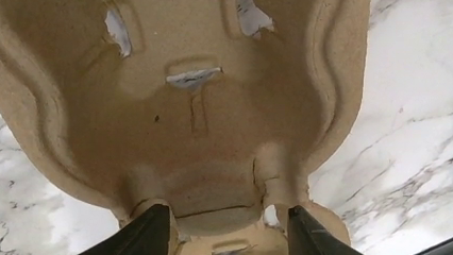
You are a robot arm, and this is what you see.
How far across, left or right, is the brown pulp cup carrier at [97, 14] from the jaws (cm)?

left: 4.2 cm

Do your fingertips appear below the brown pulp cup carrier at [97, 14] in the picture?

yes

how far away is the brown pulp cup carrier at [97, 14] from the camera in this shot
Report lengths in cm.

~13.4 cm

